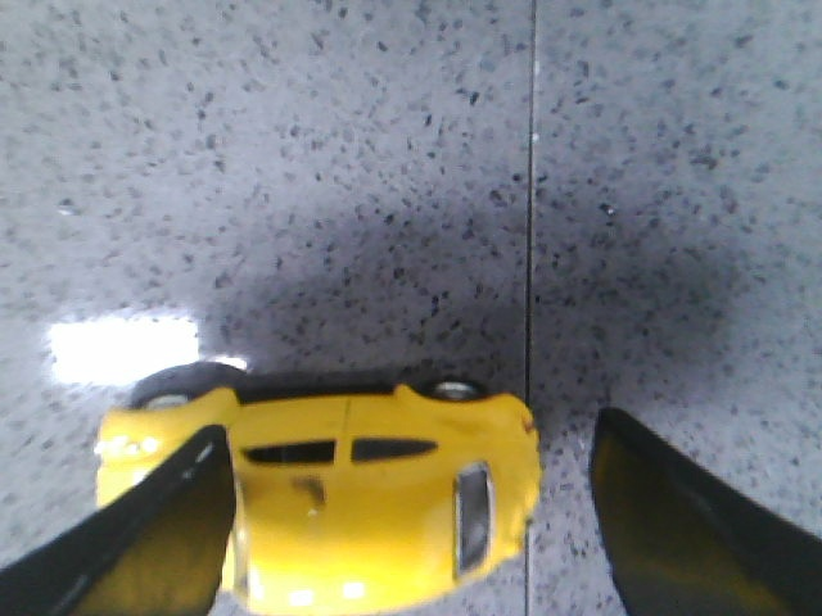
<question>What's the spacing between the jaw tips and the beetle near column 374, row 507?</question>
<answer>0.012 metres</answer>
